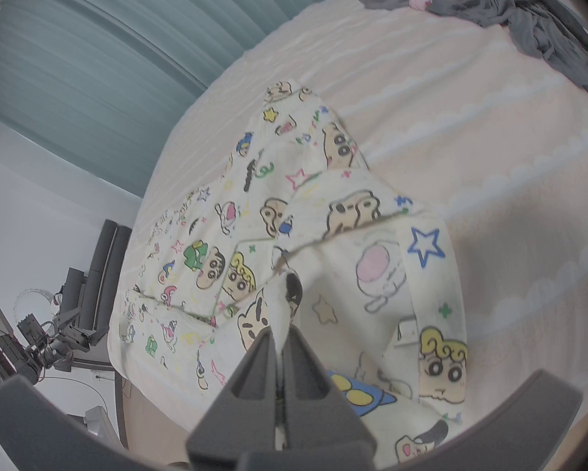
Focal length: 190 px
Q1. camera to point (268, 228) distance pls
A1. Point (268, 228) sits about 17.9 centimeters away.

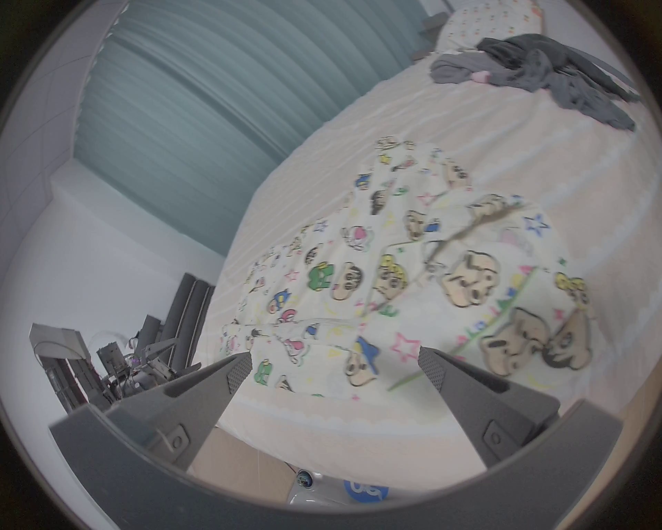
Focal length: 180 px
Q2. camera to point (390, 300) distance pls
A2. Point (390, 300) sits about 17.9 centimeters away.

